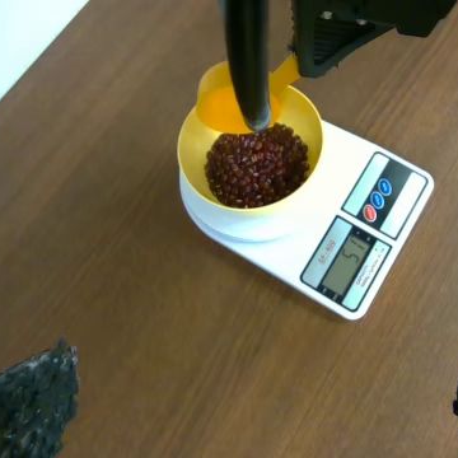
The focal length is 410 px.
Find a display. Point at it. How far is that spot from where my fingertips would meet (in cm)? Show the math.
Where the fingertips would meet: pixel (270, 375), depth: about 9.5 cm
Display: pixel (347, 261), depth: about 35.8 cm
Forward = object depth - fingertip depth = 35.8 - 9.5 = 26.3 cm
Right of the fingertips: about 6.4 cm
Down from the fingertips: about -0.6 cm
Straight-line distance = sqrt(forward^2 + right^2 + down^2) = sqrt(26.3^2 + 6.4^2 + (-0.6)^2) = 27.1 cm
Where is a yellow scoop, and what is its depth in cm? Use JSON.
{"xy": [218, 108], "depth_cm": 30.5}
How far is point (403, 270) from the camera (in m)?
0.37
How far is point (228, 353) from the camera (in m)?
0.36
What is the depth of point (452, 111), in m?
0.41
